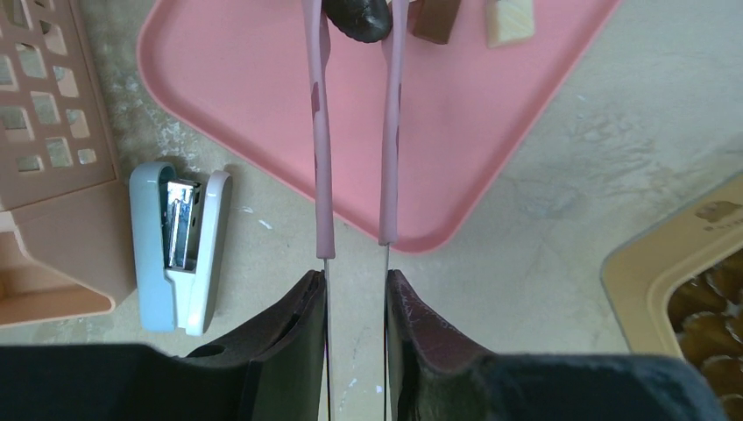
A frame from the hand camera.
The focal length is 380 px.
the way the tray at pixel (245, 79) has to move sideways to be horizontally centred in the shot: right.
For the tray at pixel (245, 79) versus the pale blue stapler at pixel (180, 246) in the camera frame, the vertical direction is up.
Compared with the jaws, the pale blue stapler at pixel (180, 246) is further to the left in the image.
